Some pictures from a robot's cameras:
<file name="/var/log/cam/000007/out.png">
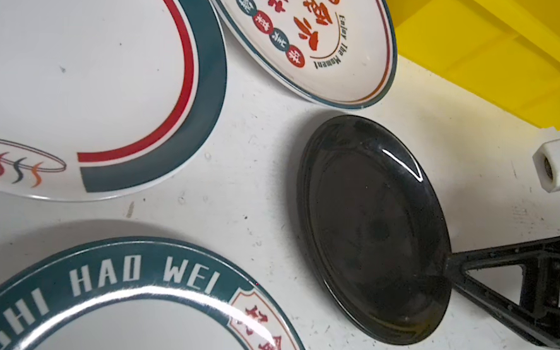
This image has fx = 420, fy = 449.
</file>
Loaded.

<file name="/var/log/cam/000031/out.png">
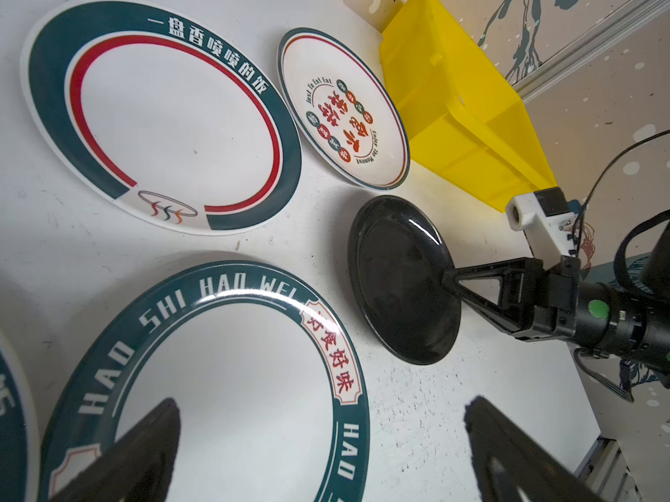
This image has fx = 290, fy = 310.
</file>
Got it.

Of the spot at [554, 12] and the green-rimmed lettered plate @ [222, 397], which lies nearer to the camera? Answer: The green-rimmed lettered plate @ [222, 397].
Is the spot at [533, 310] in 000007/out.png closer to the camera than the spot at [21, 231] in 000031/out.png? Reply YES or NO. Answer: NO.
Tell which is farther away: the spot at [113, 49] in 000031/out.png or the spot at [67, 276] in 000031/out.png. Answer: The spot at [113, 49] in 000031/out.png.
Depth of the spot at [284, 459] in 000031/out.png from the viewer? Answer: 0.188 meters.
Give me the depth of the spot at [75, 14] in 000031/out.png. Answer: 0.174 meters.
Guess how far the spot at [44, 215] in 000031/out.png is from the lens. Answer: 0.147 meters.
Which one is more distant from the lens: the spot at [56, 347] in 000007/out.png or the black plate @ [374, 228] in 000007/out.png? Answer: The black plate @ [374, 228] in 000007/out.png.
